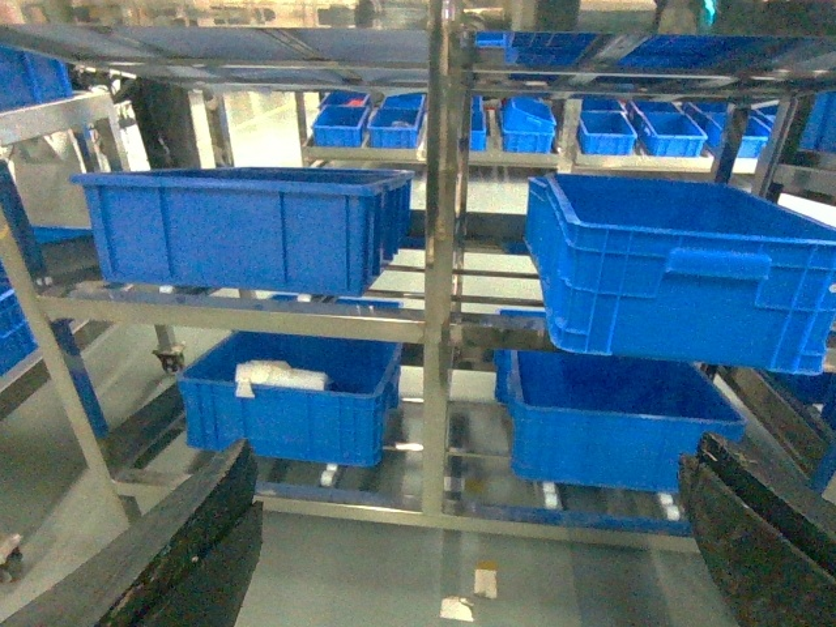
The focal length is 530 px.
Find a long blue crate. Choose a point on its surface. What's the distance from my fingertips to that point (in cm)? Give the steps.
Where the fingertips would meet: pixel (477, 447), depth ≈ 10.0 cm
Long blue crate: pixel (242, 230), depth ≈ 80.9 cm
Forward = object depth − fingertip depth = 80.9 − 10.0 = 70.9 cm
Right of the fingertips ≈ -29.9 cm
Down from the fingertips ≈ -17.2 cm
Distance = √(forward² + right² + down²) = √(70.9² + (-29.9)² + (-17.2)²) = 78.8 cm
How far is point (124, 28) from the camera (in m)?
0.66
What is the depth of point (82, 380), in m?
0.95
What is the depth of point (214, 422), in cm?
108.3
